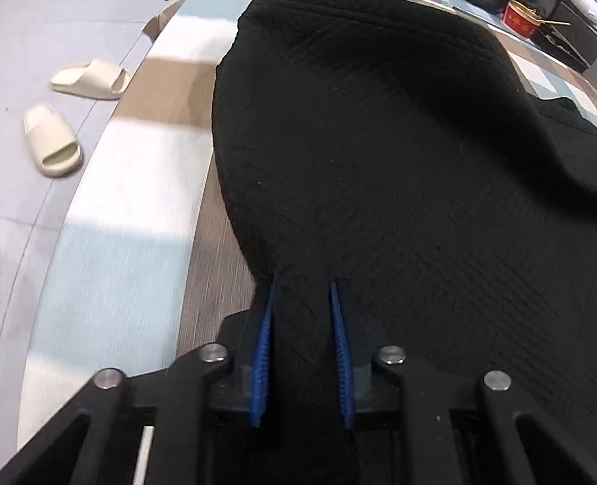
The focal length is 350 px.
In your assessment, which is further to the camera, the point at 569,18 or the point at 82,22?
the point at 569,18

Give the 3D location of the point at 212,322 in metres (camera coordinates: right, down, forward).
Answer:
(-0.038, 0.036, 0.148)

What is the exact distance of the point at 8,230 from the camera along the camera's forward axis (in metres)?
0.612

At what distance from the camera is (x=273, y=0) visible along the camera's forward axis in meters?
0.185

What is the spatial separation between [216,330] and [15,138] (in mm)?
1016

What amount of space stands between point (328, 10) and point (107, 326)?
0.724ft

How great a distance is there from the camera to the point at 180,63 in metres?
0.223

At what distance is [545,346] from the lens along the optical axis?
153 millimetres

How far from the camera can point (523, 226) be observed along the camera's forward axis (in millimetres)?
189

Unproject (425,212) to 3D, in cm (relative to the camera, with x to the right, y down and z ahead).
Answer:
(6.7, -1.5, 17.6)

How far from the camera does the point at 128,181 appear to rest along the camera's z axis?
170 millimetres

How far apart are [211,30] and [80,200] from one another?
0.191 metres

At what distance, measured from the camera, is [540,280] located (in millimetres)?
173

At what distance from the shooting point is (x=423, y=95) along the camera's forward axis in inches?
8.05

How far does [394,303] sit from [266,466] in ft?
0.288

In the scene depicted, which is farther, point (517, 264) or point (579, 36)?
point (579, 36)

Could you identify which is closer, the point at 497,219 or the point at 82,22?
the point at 497,219

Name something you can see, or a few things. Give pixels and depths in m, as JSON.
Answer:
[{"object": "black ribbed knit garment", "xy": [426, 182], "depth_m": 0.187}]
